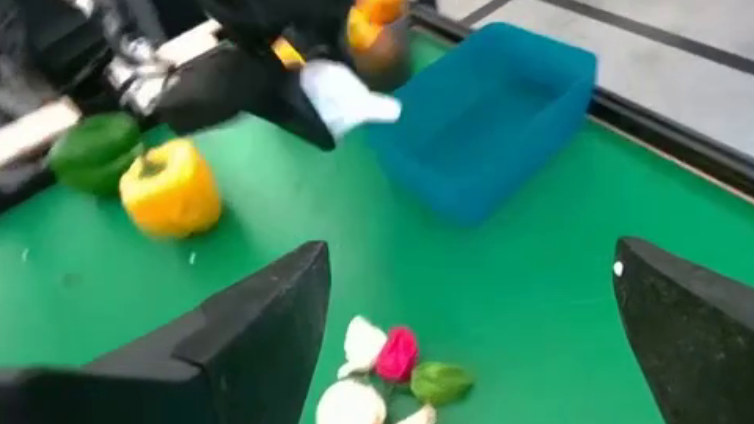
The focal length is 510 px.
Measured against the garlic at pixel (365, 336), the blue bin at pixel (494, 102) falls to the right in the image.
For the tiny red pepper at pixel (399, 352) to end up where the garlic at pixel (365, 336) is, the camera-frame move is 2.4 centimeters to the left, 0.7 centimeters up and 1.0 centimeters forward.
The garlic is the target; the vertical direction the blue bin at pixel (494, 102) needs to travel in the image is down.
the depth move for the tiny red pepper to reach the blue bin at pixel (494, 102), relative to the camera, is farther
